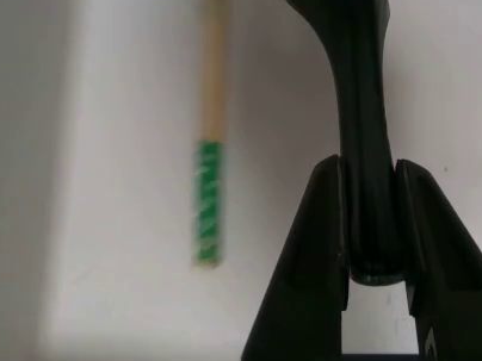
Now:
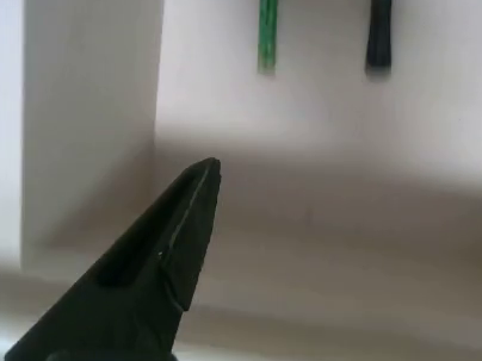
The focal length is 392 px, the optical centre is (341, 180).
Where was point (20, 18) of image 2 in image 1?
out of view
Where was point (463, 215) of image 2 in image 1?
out of view
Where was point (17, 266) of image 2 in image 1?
out of view
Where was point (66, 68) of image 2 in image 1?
out of view
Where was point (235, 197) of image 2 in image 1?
out of view
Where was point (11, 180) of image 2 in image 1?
out of view
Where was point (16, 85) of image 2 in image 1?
out of view
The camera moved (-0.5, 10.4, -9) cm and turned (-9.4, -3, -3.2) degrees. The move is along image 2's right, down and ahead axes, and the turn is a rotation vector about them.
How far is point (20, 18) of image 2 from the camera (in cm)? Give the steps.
Same point in image 1: out of view, so can't triangulate
Depth ≈ 18.8 cm
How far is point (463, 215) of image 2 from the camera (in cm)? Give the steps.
Same point in image 1: out of view, so can't triangulate
Depth ≈ 36.5 cm
